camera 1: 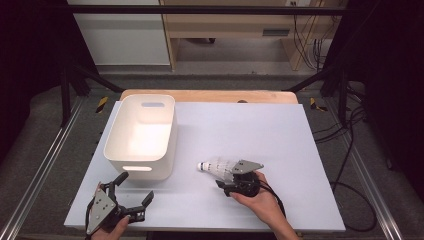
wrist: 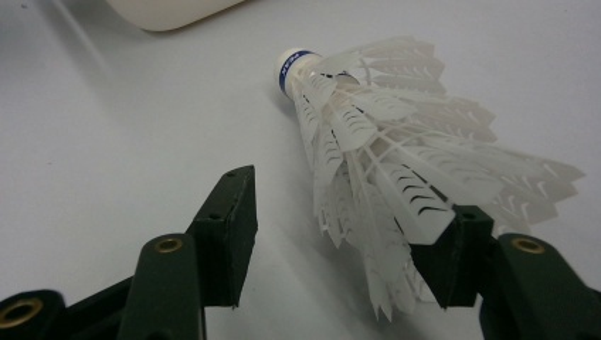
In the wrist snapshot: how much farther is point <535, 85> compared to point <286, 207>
approx. 0.035 m
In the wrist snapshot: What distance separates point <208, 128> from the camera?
approx. 0.162 m
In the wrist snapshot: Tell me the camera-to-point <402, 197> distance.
approx. 0.069 m
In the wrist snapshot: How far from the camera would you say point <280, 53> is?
approx. 0.197 m
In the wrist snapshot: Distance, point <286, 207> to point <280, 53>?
approx. 0.111 m
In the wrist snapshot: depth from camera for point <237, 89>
approx. 0.178 m
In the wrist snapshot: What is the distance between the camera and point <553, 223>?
approx. 0.122 m
